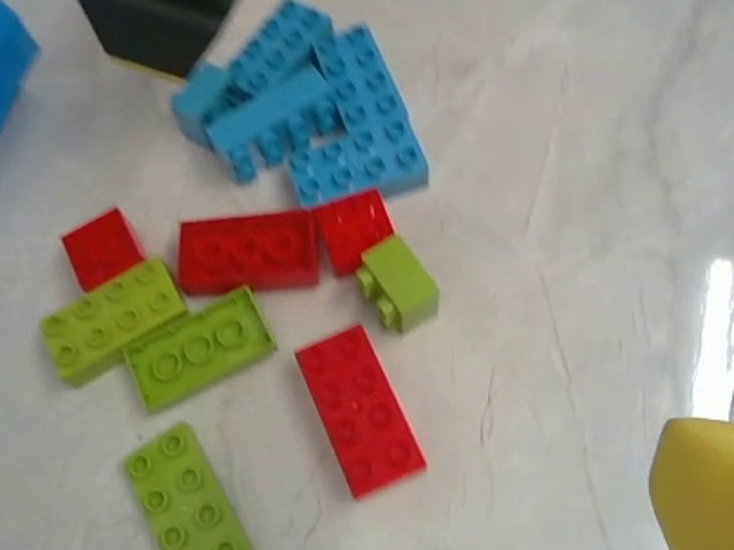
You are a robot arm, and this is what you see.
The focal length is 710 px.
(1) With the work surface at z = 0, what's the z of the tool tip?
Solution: 8.6 inches
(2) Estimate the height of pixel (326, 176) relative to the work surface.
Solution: 0.8 inches
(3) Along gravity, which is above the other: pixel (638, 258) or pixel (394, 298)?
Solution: Pixel (394, 298)
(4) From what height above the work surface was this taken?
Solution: 12.4 inches
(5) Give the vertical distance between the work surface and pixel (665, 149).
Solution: 0.0 inches
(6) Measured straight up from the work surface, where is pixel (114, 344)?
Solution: 0.7 inches
